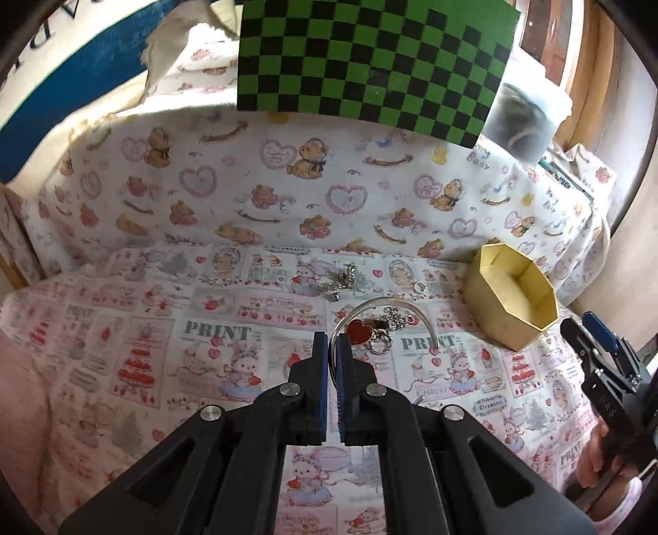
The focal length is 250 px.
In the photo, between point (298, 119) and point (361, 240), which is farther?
point (361, 240)

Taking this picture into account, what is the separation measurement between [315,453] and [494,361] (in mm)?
181

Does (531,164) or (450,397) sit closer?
(450,397)

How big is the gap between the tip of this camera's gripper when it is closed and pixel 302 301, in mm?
85

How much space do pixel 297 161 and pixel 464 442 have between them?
7.83 inches

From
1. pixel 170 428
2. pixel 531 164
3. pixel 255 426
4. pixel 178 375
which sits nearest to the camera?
pixel 255 426

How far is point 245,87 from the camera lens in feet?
0.388

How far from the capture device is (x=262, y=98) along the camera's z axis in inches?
4.96

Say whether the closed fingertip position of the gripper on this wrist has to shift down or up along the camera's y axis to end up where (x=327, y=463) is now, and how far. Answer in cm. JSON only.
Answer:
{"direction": "down", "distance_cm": 8.6}

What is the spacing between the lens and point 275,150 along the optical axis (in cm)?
17.4

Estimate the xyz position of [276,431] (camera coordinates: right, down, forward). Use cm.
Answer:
(-1.4, 4.2, 5.8)

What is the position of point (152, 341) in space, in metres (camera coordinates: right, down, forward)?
(-0.139, 0.053, 0.160)

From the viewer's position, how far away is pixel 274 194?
20.6cm

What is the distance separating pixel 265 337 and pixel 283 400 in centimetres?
11.6

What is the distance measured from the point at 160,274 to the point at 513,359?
362 mm

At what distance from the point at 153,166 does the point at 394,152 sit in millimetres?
206

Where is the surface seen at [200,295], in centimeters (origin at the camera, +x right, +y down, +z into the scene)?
(-10.9, 1.8, 19.7)

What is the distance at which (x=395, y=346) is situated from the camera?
19.7 cm

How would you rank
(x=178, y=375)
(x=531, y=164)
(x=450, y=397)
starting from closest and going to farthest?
1. (x=178, y=375)
2. (x=450, y=397)
3. (x=531, y=164)

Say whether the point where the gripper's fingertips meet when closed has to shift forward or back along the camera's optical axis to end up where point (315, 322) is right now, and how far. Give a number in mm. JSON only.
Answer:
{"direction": "forward", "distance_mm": 69}

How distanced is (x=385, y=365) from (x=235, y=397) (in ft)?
0.373

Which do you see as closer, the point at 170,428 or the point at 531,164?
the point at 170,428

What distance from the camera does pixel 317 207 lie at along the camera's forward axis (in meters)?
0.220

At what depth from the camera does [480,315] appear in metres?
0.218

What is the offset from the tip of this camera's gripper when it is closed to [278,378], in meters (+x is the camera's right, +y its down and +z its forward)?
(-0.034, 0.037, 0.033)

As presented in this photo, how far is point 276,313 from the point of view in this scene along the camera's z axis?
197mm

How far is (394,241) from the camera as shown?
25.8 centimetres
